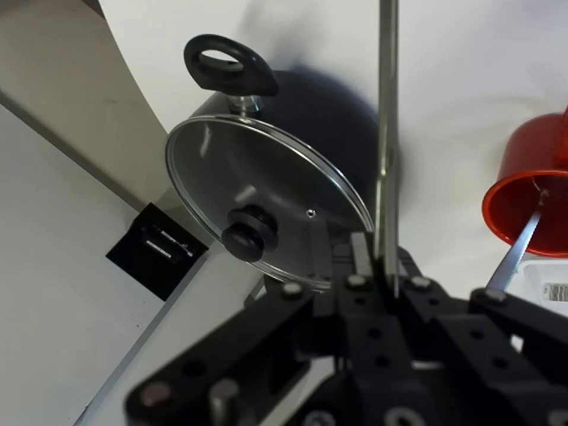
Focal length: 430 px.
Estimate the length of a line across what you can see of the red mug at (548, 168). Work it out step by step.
Actual size ≈ 11.2 cm
Edges: (540, 117), (562, 257)
Size in pixels = sqrt((562 - 540)^2 + (257 - 117)^2) = 142 px
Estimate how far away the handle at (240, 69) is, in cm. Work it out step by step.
Actual size ≈ 7.6 cm
Edges: (184, 54), (276, 80)
Size in pixels = sqrt((276 - 184)^2 + (80 - 54)^2) = 96 px
Distance from the camera = focal length * actual size / size in pixels = 430 * 7.6 / 96 = 34.0 cm
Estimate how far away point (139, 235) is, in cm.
119.6
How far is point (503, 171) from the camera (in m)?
0.34
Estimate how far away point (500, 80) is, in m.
0.35
